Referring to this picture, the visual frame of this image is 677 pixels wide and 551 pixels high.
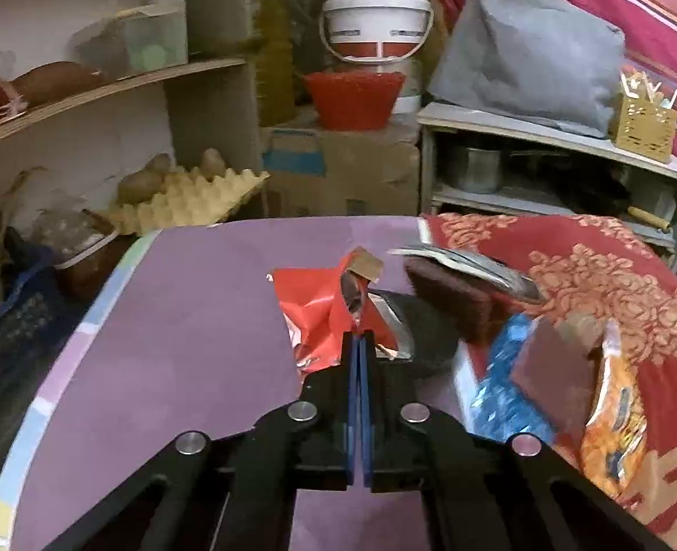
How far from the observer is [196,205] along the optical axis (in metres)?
0.627

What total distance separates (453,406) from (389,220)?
25.0 cm

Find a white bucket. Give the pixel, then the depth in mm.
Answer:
[377, 22], 723 mm

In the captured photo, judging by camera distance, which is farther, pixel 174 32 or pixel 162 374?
pixel 174 32

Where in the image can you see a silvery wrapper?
(472,263)

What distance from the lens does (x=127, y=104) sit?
0.619 metres

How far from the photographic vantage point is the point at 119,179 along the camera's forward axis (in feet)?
2.158

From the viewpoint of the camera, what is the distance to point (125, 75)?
0.434 meters

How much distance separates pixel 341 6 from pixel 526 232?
2.469 feet

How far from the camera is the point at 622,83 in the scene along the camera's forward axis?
0.536 m

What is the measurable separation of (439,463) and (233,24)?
30.66 inches

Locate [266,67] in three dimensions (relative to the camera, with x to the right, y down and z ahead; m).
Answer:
(-0.181, -0.498, 0.743)

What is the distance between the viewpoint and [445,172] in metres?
0.854

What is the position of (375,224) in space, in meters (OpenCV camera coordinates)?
(0.044, -0.060, 0.413)

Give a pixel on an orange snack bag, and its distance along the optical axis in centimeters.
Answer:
(616, 424), 15.6 centimeters

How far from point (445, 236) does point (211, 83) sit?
61.5 centimetres

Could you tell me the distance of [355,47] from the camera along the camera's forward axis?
0.778m

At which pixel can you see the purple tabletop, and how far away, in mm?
(173, 378), 252 mm

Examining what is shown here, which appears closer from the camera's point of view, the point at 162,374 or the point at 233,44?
the point at 162,374

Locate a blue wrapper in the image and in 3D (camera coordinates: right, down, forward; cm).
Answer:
(506, 396), at (10.0, 7.4, 18.8)

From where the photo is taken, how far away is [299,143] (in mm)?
711

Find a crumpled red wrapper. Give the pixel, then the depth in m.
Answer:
[320,311], 0.150 m
